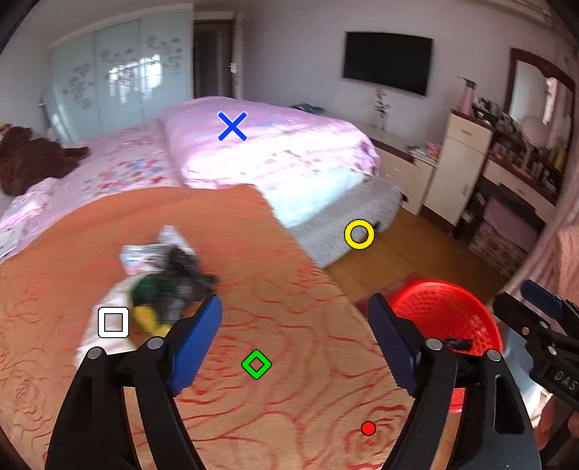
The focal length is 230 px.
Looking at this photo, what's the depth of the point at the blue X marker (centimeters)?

Depth: 78.2 centimeters.

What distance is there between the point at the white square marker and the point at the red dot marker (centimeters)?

The distance is about 21.4 centimeters.

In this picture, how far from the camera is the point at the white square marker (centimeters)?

Around 13.2 centimeters.

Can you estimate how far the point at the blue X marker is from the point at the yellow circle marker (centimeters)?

Around 73.6 centimeters.

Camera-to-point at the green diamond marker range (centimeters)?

It's 16.6 centimeters away.

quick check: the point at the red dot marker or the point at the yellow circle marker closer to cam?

The point at the red dot marker is in front.

